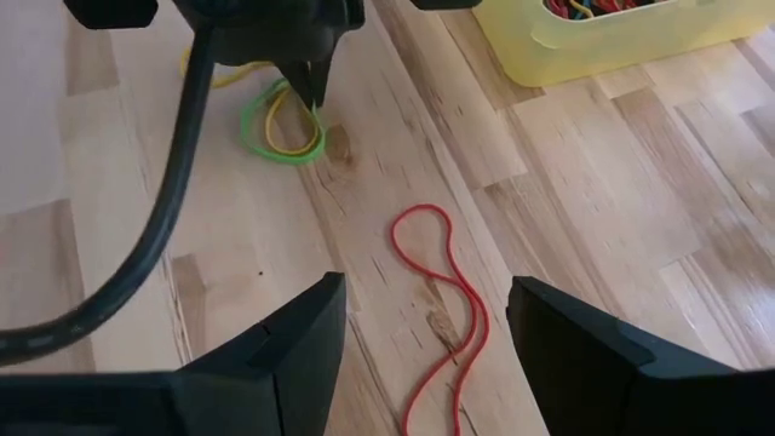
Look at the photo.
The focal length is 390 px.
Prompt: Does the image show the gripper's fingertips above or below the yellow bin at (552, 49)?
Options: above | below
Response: below

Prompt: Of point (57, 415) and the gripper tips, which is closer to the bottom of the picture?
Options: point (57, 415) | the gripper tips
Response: point (57, 415)

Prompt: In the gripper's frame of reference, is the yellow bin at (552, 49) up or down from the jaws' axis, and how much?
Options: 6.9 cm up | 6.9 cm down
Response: 6.9 cm up

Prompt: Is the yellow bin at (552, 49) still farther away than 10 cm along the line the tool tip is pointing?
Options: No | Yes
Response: Yes

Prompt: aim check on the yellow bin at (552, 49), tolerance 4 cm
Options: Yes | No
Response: No

